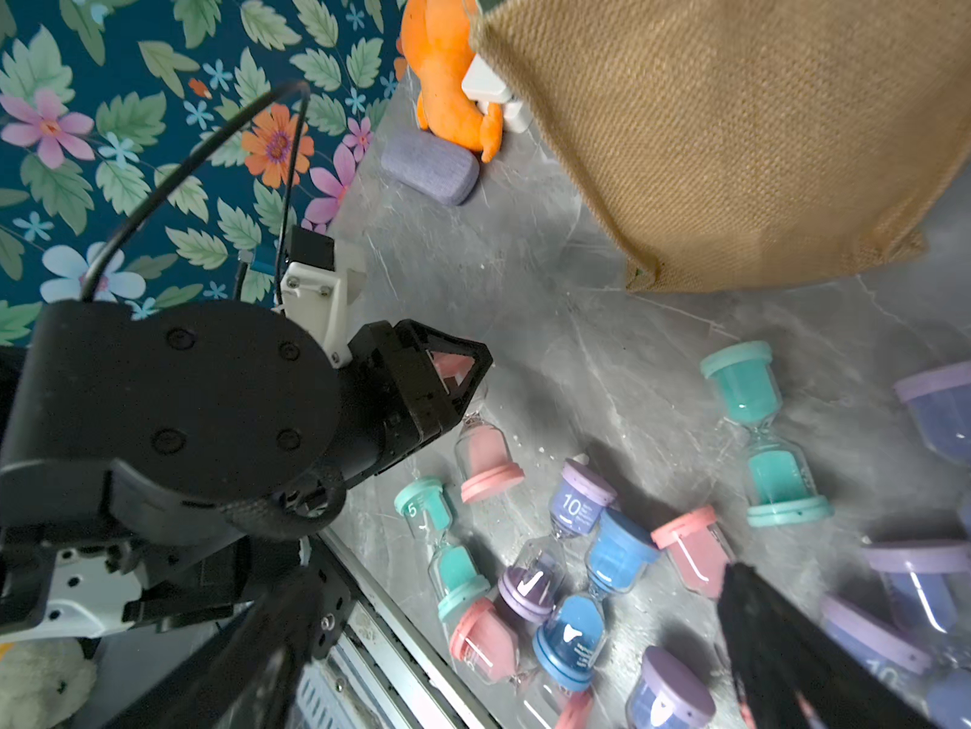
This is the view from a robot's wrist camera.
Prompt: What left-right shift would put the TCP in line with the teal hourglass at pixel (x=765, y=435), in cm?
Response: 16.2 cm right

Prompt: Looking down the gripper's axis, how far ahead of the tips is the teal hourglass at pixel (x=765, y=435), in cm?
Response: Approximately 14.9 cm

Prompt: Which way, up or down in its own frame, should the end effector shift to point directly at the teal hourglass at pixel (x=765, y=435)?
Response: Down

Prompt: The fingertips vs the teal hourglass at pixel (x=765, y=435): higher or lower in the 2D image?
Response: Lower

